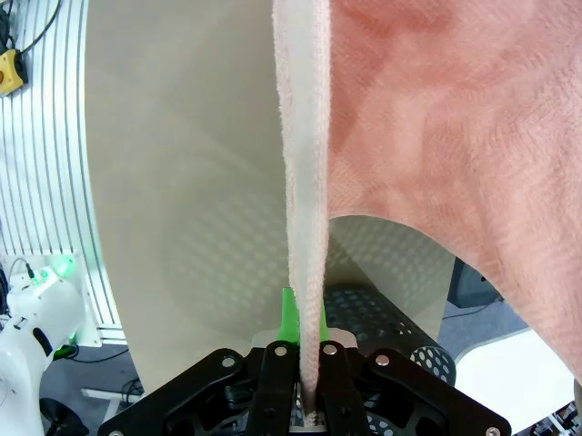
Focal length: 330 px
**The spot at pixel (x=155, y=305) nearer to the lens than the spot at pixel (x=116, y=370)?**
Yes.

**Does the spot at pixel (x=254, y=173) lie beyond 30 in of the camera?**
No.

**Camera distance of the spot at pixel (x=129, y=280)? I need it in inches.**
Around 18.8 in.

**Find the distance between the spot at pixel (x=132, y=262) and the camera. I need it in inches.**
Around 18.5 in.

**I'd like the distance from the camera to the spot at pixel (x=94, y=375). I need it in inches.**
Around 65.5 in.

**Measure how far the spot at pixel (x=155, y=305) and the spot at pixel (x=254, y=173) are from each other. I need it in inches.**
Around 10.7 in.

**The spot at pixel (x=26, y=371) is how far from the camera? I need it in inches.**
Around 14.9 in.

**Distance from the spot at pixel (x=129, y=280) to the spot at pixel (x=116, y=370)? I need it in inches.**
Around 63.9 in.

